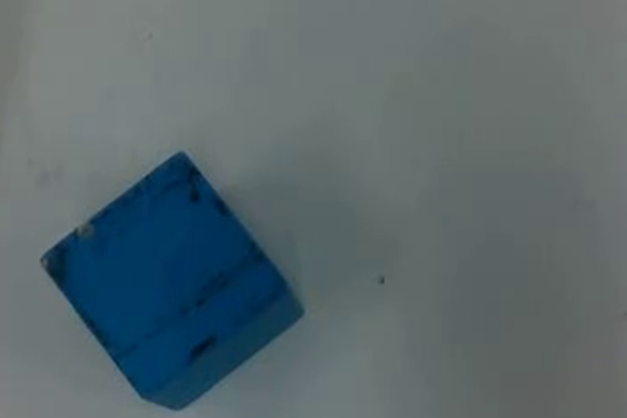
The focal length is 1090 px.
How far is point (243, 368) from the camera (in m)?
0.333
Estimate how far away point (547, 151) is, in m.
0.336
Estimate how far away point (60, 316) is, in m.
0.340
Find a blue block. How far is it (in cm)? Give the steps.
Location: (164, 277)
Edge pixels: (110, 204), (235, 367)
Size in the image = sqrt((235 - 110)^2 + (367 - 204)^2) = 205 px
True size ≈ 5.9 cm
Distance from the camera = focal length * true size / size in the image = 1090 * 5.9 / 205 = 31.4 cm
